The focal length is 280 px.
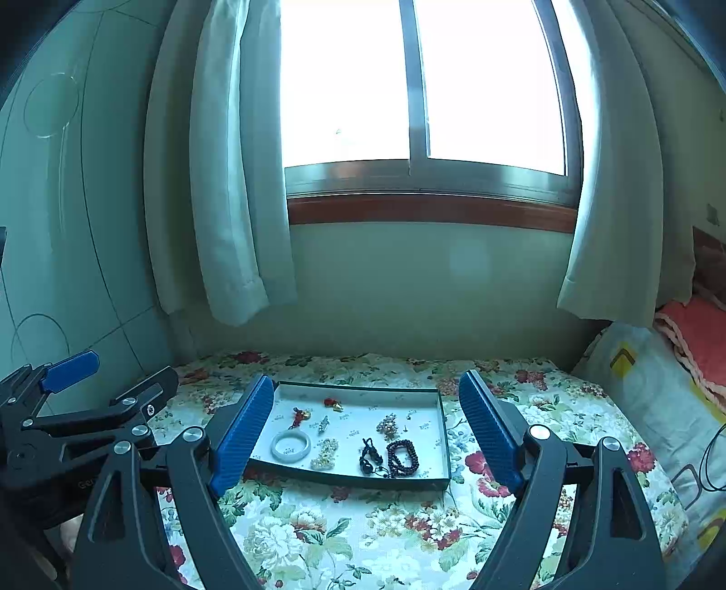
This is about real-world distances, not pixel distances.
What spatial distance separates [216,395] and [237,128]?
595mm

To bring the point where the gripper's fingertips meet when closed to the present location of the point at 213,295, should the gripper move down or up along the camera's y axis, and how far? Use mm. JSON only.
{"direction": "up", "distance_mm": 55}

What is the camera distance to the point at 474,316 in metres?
0.714

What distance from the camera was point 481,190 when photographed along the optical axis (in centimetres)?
68.1

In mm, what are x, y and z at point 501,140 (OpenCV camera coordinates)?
(403, -487, 651)

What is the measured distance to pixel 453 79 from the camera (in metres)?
0.596

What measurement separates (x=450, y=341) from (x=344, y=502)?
530mm

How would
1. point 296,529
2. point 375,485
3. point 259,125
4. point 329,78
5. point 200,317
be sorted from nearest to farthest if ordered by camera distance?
point 296,529
point 375,485
point 259,125
point 329,78
point 200,317

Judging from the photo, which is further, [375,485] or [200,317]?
[200,317]

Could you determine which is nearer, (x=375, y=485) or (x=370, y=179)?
(x=375, y=485)

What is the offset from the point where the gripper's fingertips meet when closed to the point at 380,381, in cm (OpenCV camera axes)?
(3.0, 13.5, 46.6)

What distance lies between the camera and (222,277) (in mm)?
522

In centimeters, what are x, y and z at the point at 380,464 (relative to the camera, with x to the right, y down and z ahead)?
(2.2, 24.9, 38.2)

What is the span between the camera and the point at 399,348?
765mm

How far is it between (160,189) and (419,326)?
0.788 metres

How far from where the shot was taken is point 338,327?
0.755 m

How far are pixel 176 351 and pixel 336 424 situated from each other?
0.708m

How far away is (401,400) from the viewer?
516mm

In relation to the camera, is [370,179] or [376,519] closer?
[376,519]

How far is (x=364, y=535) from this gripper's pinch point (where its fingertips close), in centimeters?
29.3

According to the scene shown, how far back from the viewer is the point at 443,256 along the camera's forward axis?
67.1 centimetres

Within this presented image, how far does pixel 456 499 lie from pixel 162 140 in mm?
963

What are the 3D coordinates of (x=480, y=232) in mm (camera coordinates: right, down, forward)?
(286, -178, 641)

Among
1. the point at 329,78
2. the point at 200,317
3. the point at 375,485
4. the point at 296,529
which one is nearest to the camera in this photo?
the point at 296,529

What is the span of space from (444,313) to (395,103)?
625 millimetres

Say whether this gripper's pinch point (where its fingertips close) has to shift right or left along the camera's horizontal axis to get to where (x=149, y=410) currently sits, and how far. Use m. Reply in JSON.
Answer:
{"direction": "left", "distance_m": 0.103}

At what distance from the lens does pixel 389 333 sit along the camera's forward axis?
2.461 ft
